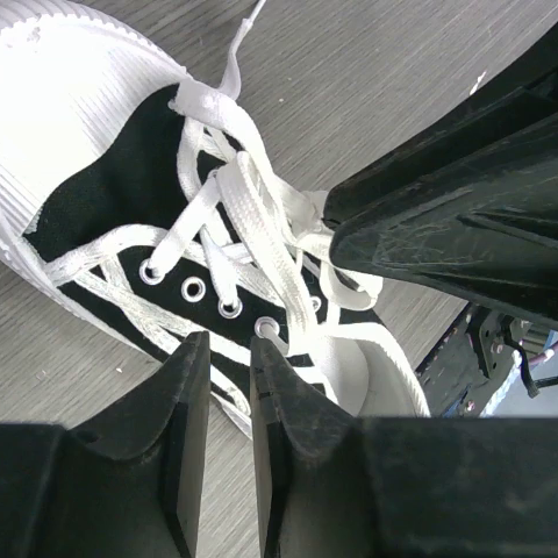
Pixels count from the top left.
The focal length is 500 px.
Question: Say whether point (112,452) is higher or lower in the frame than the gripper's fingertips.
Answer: lower

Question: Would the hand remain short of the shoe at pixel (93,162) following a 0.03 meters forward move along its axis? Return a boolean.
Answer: true

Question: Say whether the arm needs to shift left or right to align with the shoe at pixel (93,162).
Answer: left

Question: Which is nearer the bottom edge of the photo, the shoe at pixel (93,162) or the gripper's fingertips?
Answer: the gripper's fingertips

